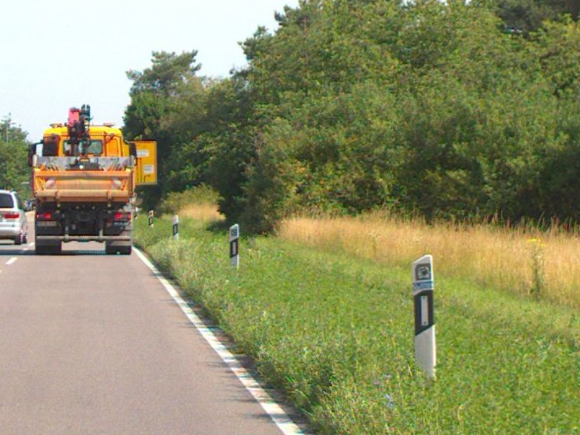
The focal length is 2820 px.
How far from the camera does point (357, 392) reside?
18.3 m

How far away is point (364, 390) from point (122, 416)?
8.95 feet

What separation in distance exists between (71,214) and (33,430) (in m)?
52.3

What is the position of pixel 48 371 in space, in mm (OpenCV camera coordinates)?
(-2116, 1340, 24615)

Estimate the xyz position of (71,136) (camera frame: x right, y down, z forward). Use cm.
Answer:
(-582, -217, 7521)

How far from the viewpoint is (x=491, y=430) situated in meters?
14.1

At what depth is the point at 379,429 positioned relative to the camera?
16.4 meters

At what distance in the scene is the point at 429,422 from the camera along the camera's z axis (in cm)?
1501

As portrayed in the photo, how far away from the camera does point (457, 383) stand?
1706 cm

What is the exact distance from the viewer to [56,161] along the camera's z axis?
6969cm

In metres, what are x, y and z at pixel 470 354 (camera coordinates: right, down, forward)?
(1.20, 0.91, 18.89)

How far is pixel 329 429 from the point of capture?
18640 mm

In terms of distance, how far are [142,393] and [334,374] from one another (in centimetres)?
288

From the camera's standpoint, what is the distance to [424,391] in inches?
621

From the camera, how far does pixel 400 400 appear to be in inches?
637
